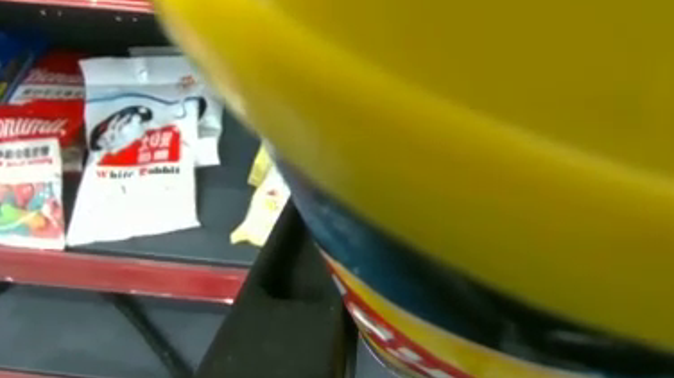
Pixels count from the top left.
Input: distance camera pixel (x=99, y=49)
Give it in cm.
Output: 79.2cm
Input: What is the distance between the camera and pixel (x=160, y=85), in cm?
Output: 70.2cm
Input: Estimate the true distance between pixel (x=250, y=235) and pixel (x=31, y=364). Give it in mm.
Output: 591mm
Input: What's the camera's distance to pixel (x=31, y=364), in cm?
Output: 103.6cm
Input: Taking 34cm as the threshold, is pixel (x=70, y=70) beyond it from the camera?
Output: yep
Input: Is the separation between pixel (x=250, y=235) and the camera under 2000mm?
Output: yep
